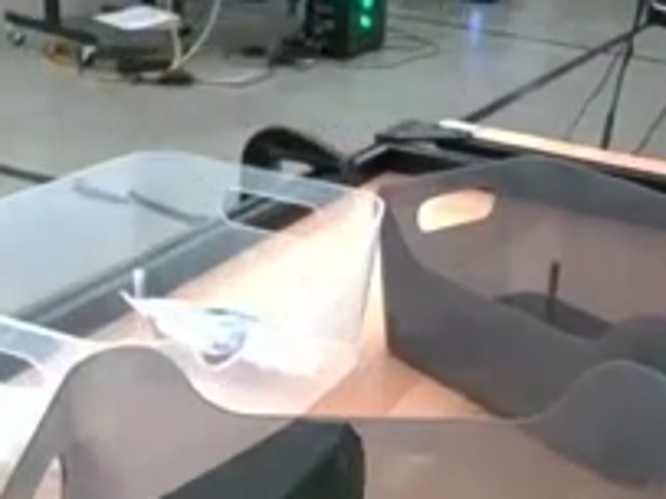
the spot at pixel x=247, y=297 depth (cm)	48.7
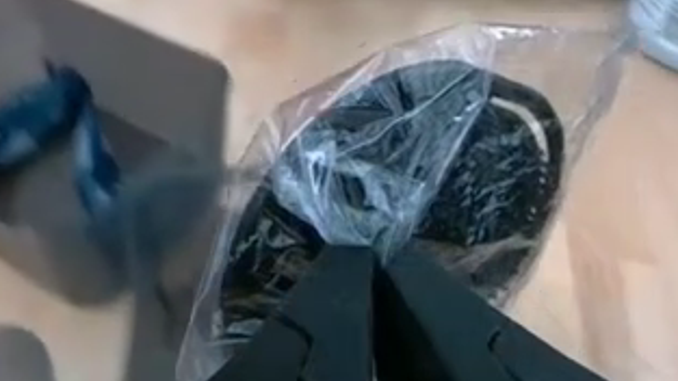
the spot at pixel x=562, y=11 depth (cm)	57.9
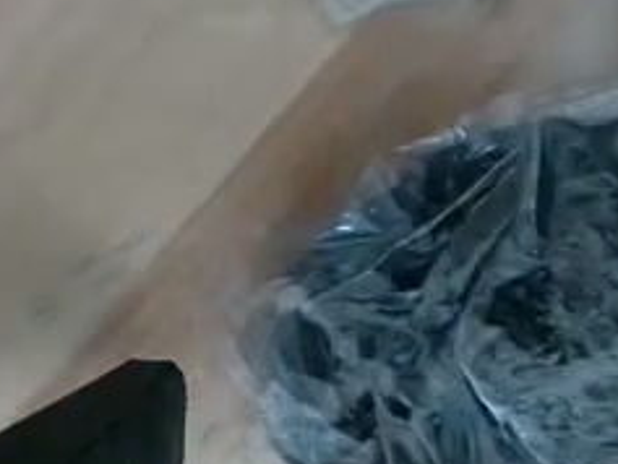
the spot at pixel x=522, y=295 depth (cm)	12.3
